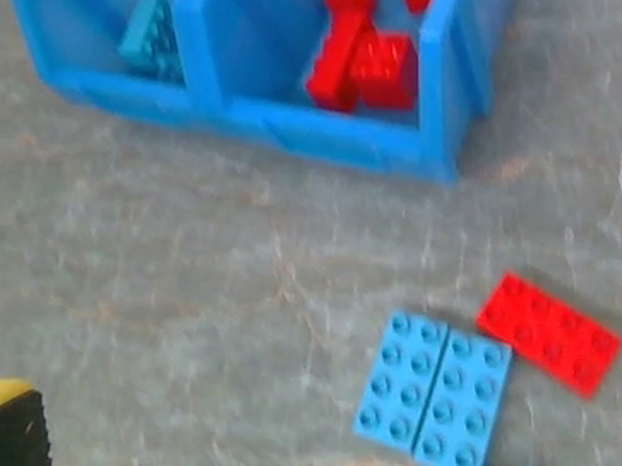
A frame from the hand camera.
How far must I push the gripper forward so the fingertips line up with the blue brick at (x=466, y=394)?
Around 16.9cm.
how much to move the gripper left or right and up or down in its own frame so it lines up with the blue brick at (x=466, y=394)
4.4cm right, 16.9cm down.
